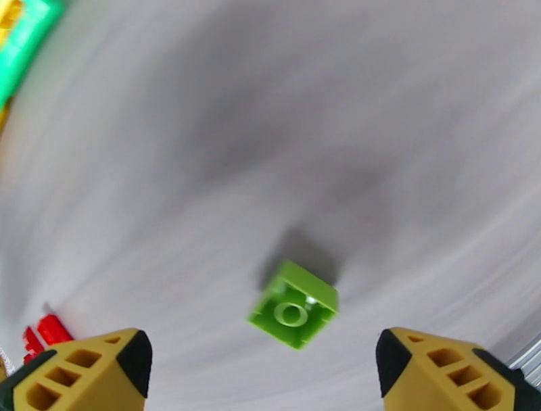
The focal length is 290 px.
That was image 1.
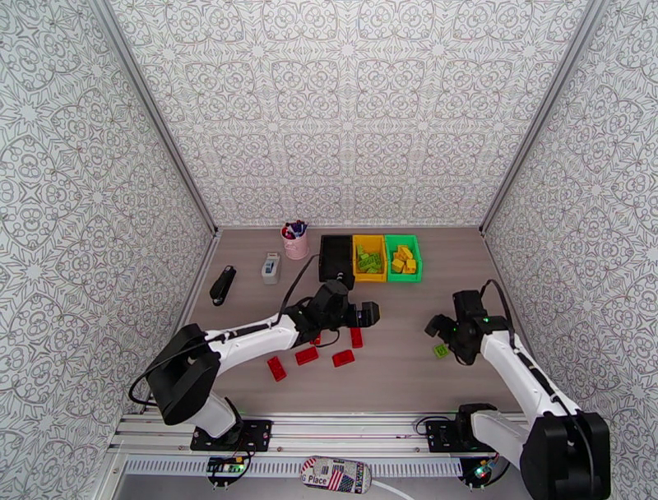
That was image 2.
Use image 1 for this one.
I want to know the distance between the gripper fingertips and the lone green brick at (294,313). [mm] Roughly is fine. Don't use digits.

thirty-seven millimetres

